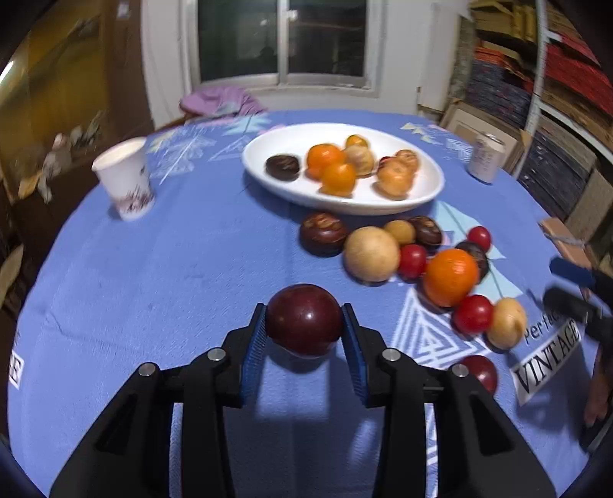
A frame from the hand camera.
Suppose both were swapped for identical balls at the same spots. Which ball would appear tinier, the paper cup or the dark red plum?
The paper cup

If the photo were cut vertically halfway between the dark red plum and the paper cup, would the paper cup be on the left or right piece?
Left

If a horizontal line sweeps up the photo from its bottom edge, which would it touch first, the tan ball or the paper cup?
The tan ball

If a background remover erased everything farther away than the nearer of the dark red plum and the paper cup, would the dark red plum survive?
Yes

If the dark red plum drifted to the right in the image and the paper cup didn't move, would the two get closer horizontally?
No

